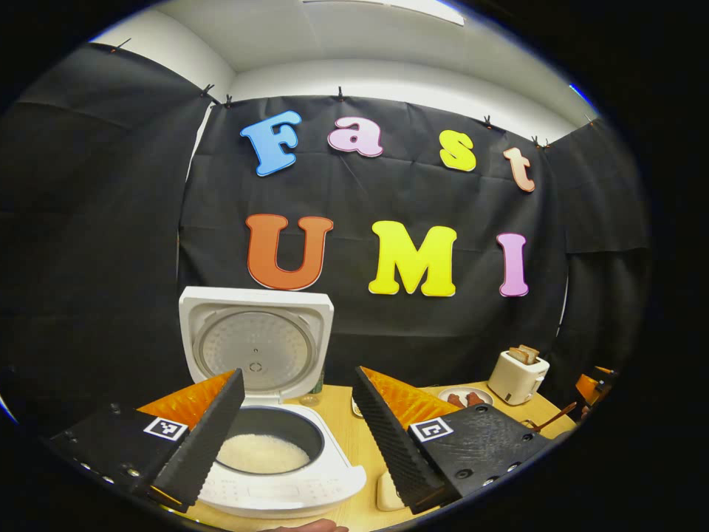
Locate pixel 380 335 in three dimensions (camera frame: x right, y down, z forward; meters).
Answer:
(0.099, 0.276, 0.796)

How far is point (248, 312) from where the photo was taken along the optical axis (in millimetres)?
293

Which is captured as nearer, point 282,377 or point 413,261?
point 282,377

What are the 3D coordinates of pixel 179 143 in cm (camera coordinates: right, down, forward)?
(-62.8, -54.5, 58.9)

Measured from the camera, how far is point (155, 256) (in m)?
0.58

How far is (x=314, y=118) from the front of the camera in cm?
78.7

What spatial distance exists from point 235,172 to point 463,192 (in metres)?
0.89

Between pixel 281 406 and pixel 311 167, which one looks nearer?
pixel 281 406

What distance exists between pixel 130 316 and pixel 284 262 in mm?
579

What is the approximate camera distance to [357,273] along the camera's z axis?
80.3 cm

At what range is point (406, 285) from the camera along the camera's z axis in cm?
81.3

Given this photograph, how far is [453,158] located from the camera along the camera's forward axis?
0.81 m

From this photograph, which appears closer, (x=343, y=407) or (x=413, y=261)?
(x=343, y=407)

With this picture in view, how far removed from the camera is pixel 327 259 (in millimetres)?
795

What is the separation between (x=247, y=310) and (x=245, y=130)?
35.51 inches

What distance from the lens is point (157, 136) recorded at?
1.575ft

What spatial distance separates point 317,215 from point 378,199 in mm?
229

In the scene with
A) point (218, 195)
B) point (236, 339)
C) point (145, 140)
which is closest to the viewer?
point (236, 339)

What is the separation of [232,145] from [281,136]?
20.7 cm

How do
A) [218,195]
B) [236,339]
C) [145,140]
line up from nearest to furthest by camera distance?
[236,339]
[145,140]
[218,195]

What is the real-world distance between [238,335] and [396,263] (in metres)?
0.61

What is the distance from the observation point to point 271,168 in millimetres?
777

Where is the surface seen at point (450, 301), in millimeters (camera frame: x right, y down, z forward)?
(364, 143, 820)
